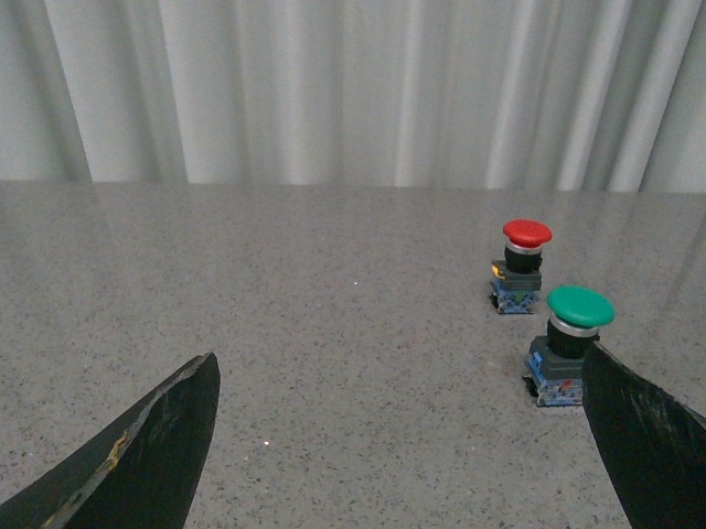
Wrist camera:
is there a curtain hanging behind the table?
yes
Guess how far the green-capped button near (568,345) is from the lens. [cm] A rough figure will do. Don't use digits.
twenty-seven centimetres
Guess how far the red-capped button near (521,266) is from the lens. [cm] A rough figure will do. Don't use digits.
thirty-seven centimetres
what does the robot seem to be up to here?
probably pressing or picking up push buttons
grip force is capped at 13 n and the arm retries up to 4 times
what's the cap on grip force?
13 n
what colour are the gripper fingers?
black
